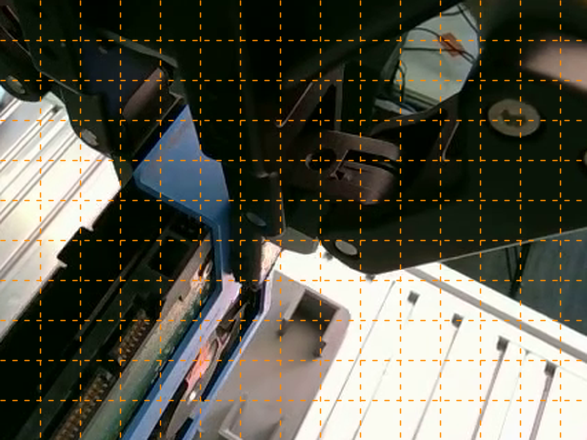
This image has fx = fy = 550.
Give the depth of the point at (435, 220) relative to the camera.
Roughly 9.4 centimeters.
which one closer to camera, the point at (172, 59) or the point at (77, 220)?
The point at (172, 59).
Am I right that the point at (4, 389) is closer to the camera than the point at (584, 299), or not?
Yes.
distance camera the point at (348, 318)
Roughly 45.3 centimeters.
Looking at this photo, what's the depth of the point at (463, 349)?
Roughly 46.7 centimeters.
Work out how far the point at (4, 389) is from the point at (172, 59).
Roughly 7.8 centimeters.
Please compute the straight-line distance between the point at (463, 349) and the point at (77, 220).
Roughly 35.2 centimeters.
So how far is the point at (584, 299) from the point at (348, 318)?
Roughly 114.9 centimeters.
